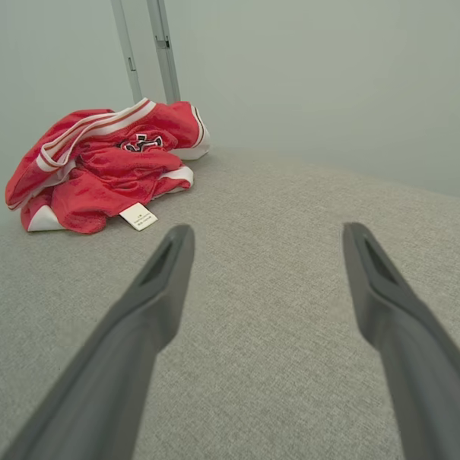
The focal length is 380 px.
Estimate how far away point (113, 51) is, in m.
0.975
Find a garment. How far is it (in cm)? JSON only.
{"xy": [104, 163], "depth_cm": 42.0}
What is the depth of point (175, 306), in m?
0.087
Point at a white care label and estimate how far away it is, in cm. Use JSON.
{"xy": [141, 218], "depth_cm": 41.0}
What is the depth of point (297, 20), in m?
0.783
